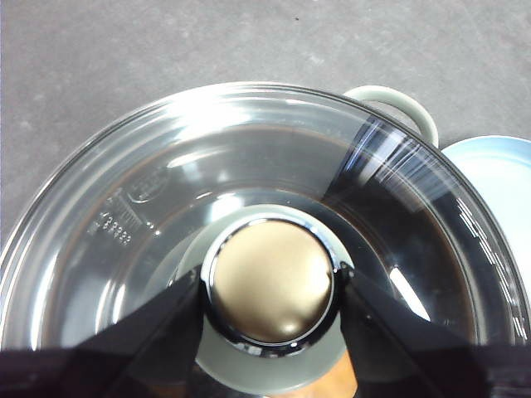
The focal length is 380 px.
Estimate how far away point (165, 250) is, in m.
0.221
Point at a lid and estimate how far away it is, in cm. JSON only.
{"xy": [138, 203], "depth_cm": 20.8}
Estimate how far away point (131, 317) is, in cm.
9.5
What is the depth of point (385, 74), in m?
0.401
